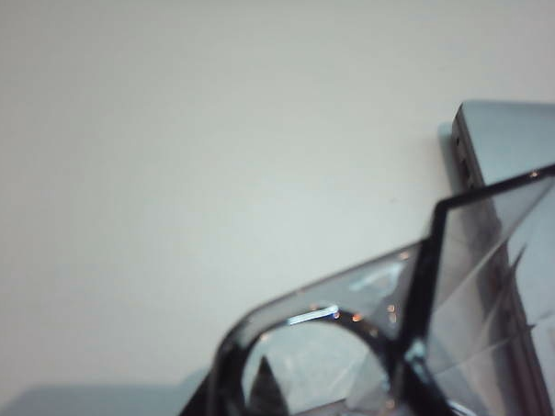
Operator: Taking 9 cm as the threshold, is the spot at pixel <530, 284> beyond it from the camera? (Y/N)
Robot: Y
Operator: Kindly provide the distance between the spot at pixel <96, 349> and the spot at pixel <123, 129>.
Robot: 13.0 cm
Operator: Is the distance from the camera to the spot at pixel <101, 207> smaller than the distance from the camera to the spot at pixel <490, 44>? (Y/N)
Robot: Y
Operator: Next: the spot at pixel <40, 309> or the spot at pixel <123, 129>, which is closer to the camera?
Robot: the spot at pixel <40, 309>
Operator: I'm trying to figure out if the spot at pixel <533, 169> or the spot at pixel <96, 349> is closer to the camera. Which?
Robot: the spot at pixel <96, 349>
